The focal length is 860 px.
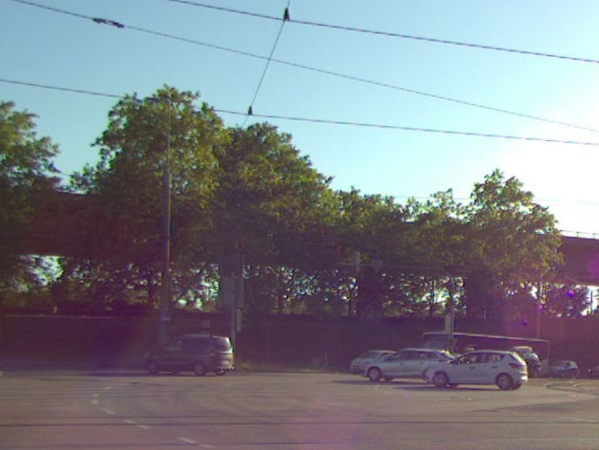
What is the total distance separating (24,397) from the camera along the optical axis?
1929cm

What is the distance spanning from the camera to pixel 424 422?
551 inches

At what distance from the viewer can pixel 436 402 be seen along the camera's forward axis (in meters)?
18.9

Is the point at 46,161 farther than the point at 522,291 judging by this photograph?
No

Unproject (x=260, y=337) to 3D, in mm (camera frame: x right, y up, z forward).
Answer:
(-3179, -9249, 74932)

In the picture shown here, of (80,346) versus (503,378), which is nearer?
(503,378)

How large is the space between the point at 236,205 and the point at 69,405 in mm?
42764

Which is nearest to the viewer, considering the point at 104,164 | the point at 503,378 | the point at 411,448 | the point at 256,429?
the point at 411,448

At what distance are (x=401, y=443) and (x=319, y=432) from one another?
5.88 ft

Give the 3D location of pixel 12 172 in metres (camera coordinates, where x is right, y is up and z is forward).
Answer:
(-19.62, 3.17, 66.96)

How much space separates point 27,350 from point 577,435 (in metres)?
53.1

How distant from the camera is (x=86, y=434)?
12363 mm

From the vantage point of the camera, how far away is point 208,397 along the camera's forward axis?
66.4ft

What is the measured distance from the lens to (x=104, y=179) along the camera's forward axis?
70.6 m

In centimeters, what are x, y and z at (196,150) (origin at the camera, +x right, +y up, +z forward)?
(-666, 469, 6223)

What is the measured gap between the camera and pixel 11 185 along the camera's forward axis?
6706 centimetres

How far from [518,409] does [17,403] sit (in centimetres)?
974

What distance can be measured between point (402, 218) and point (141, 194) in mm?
19575

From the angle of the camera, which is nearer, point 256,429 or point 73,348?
point 256,429

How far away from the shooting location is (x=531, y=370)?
31331 millimetres

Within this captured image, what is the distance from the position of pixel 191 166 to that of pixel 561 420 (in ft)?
156

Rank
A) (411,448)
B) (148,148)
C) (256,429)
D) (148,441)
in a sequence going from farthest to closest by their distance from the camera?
(148,148), (256,429), (148,441), (411,448)

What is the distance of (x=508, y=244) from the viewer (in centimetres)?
7774
